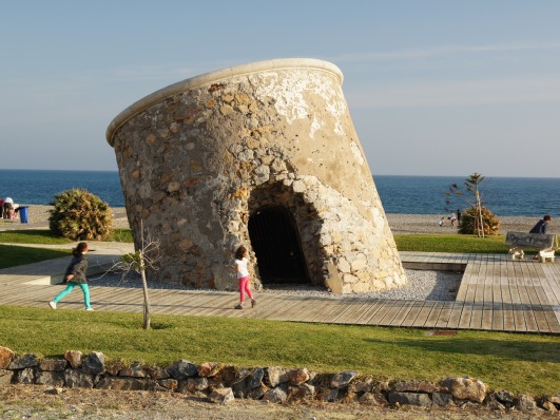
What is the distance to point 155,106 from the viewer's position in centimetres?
1432

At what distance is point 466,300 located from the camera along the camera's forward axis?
12.8 metres

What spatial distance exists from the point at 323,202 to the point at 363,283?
6.04 feet

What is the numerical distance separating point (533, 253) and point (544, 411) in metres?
16.1

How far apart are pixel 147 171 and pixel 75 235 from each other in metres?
11.9

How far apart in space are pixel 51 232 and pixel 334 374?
782 inches

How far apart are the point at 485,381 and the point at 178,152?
27.5 feet

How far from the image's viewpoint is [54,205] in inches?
1011

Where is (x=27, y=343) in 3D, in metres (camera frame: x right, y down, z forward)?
(-3.18, 1.69, 8.85)

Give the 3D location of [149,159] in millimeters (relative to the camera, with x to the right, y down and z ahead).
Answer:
(-2692, -1032, 14439)

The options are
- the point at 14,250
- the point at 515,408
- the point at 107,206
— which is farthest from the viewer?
the point at 107,206

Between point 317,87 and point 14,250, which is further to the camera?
point 14,250

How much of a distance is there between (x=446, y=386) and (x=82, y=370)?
414 centimetres

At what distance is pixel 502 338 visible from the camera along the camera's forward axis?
9.69 meters

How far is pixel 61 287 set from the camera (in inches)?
560

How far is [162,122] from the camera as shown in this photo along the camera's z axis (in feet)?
46.5

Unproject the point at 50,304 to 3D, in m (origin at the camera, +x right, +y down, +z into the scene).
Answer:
(-3.84, 1.58, 11.70)

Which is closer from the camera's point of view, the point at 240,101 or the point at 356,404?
the point at 356,404

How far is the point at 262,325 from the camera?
9.91m

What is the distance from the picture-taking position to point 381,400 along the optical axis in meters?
7.39

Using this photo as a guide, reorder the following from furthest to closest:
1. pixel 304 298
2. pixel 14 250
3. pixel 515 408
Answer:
pixel 14 250 → pixel 304 298 → pixel 515 408

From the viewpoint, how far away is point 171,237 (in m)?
14.2
